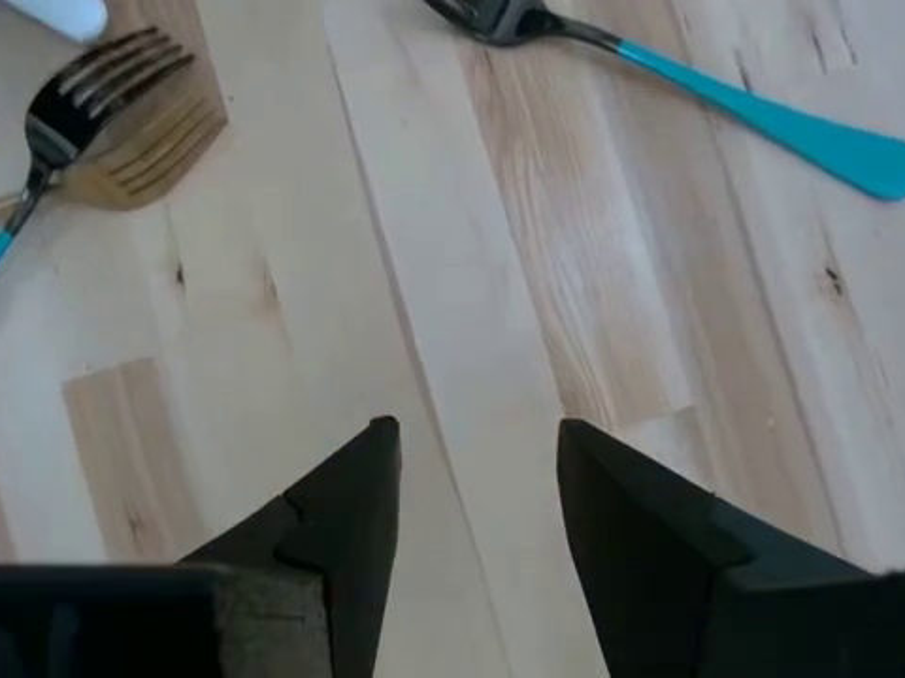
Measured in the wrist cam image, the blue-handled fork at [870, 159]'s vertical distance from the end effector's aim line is 4.1cm up.
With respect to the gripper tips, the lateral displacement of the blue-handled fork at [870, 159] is 14.0cm to the right.
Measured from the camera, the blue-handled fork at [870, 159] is 20.7cm away.
